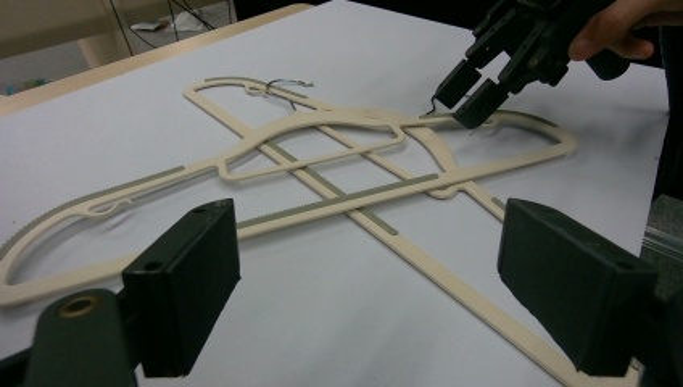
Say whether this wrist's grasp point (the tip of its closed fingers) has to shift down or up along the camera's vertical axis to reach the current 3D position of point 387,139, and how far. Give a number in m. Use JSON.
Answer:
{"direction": "up", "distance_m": 0.056}

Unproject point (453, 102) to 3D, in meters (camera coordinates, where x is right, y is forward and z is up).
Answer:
(0.102, 0.318, 0.083)

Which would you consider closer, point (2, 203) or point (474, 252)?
point (474, 252)

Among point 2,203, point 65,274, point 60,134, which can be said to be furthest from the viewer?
point 60,134

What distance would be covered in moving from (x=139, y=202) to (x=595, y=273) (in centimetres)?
26.6

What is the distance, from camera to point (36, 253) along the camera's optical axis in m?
0.215

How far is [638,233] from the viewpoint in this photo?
9.24 inches

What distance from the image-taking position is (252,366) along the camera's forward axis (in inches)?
6.69

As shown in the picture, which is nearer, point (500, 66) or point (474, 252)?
point (474, 252)

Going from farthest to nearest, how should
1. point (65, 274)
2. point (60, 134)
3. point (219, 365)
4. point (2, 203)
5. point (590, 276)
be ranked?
point (60, 134), point (2, 203), point (65, 274), point (219, 365), point (590, 276)

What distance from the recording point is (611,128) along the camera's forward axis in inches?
12.95

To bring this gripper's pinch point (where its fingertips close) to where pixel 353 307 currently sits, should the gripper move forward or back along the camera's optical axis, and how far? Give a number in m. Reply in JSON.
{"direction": "forward", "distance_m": 0.080}

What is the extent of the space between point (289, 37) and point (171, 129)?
242mm

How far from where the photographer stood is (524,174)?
0.910 feet

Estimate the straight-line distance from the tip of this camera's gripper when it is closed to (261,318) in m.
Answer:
0.109

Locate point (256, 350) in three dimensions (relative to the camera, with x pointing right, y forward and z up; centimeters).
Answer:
(-4.3, 17.5, -7.9)

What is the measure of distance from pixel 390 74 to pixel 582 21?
0.200 m

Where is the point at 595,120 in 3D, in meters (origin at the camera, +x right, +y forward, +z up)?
(0.247, 0.338, 0.072)

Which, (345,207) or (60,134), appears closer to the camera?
(345,207)

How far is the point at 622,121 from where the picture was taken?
1.105ft

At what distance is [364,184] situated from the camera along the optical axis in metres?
0.267

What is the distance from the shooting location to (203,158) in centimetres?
28.6

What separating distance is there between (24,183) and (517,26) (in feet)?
1.329

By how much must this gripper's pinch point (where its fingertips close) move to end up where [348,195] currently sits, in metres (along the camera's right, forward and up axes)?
(-0.005, 0.138, 0.006)

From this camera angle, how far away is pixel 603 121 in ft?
1.104

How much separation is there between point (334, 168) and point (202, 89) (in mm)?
193

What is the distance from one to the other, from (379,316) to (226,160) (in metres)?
0.170
